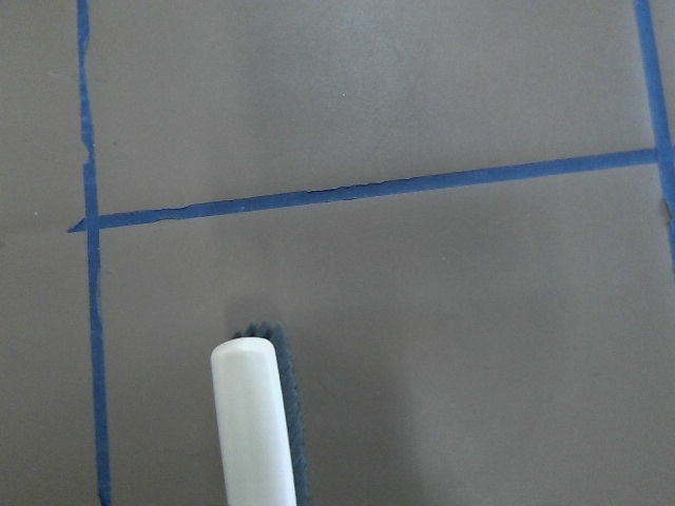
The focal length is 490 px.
Operator: Camera-to-point x=27, y=367 range, in cm? Leave out the unit.
Robot: 35.8
Operator: Point x=153, y=62 is how far from the camera, in cm? Leave out the unit.
Robot: 36.5
Operator: What depth would a depth sensor at the camera report for point x=445, y=258, in cm? Leave out the unit.
Robot: 33.4
Operator: Quick one: depth of point x=547, y=410, in cm? Leave out the unit.
Robot: 32.0
Operator: What's the straight distance from point x=643, y=342 over to point x=353, y=438, in cm? Leave out the unit.
Robot: 20.1
Operator: How far does point x=327, y=391 lie from the point of view of this shot, in cm? Leave out the unit.
Robot: 33.5
Operator: At what distance from the camera does point x=353, y=438 appear, in cm? Leave out the unit.
Robot: 33.1
